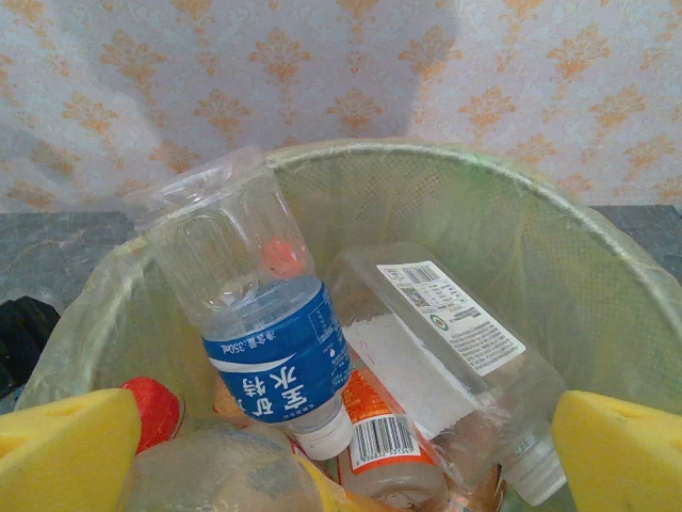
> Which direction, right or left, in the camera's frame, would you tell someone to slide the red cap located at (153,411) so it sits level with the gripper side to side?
right
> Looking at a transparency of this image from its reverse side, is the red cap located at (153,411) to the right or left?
right
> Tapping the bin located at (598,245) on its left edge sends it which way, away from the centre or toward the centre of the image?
away from the centre
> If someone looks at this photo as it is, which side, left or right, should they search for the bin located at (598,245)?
right
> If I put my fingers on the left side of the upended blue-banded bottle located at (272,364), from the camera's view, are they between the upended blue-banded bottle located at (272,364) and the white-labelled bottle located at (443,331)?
no
